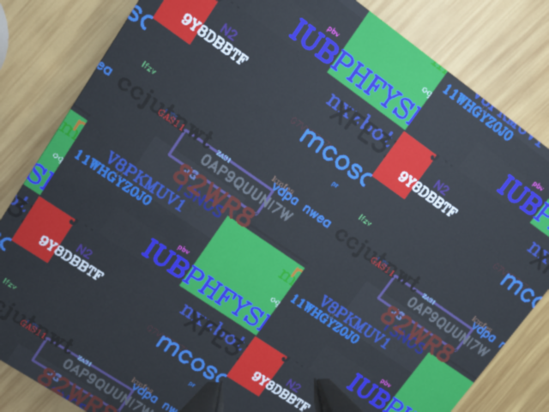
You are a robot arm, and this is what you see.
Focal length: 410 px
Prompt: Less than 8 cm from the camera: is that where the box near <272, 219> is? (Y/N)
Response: N

